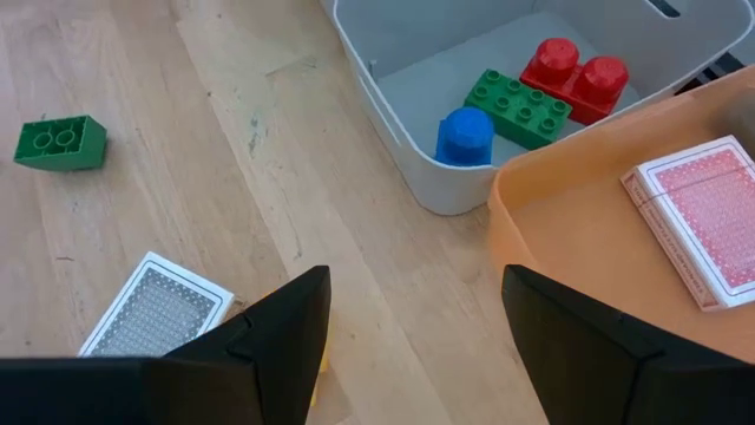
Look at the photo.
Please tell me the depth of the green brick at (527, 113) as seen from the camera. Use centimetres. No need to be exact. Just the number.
25

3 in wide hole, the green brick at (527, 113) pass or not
yes

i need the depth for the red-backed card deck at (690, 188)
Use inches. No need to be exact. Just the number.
9

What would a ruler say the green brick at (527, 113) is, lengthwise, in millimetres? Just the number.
63

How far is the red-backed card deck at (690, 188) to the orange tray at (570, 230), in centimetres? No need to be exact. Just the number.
7

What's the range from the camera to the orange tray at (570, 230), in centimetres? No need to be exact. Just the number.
24

